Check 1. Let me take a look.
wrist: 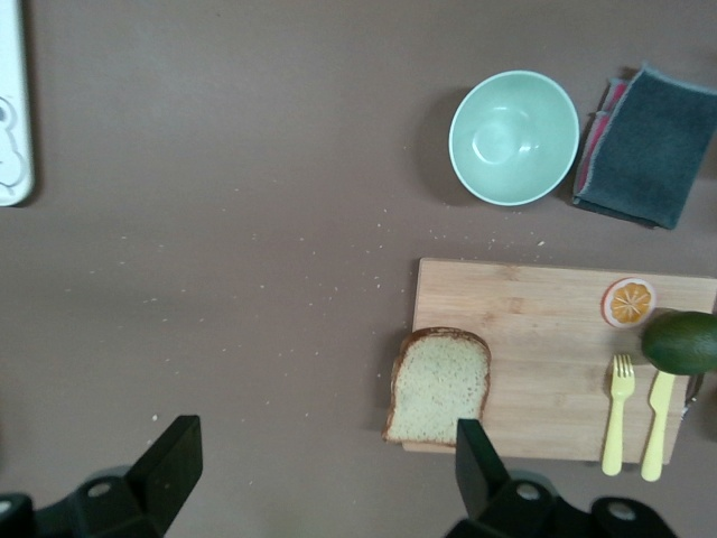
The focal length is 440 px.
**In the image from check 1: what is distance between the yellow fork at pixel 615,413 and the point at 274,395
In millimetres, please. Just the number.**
405

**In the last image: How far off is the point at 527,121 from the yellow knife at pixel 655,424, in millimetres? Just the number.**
385

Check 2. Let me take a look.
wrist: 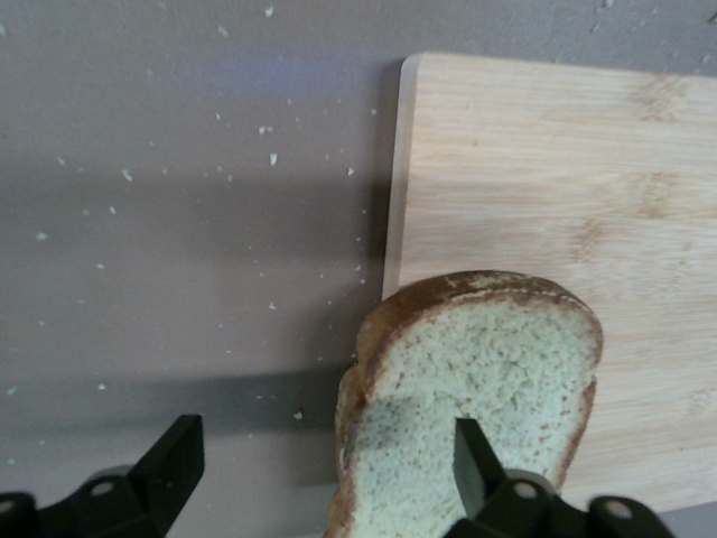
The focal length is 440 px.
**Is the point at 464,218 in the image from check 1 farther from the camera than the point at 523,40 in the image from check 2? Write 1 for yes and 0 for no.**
1

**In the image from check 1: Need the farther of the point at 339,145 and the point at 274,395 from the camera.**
point at 274,395

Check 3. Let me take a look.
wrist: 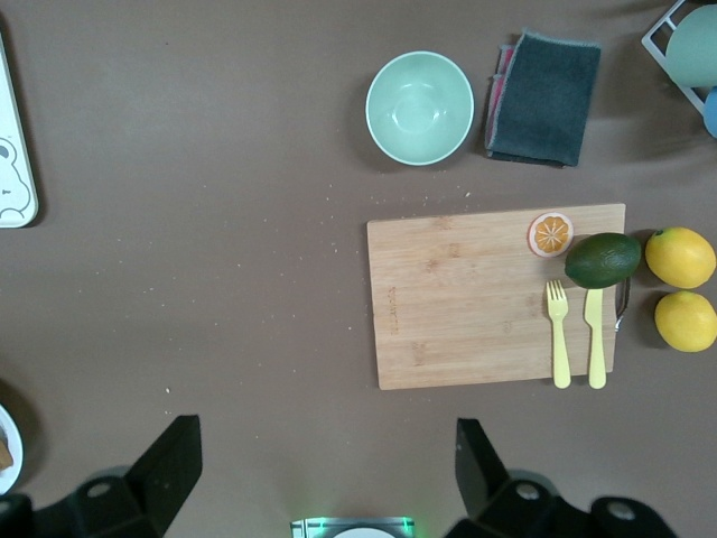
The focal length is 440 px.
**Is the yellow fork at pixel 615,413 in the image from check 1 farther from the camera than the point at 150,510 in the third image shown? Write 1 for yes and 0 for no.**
1

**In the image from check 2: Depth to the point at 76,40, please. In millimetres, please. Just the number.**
127

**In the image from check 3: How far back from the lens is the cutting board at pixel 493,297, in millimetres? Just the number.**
574

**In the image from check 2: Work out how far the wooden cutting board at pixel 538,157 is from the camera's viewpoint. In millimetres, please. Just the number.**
159

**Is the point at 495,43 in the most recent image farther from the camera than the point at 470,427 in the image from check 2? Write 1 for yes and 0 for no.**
1

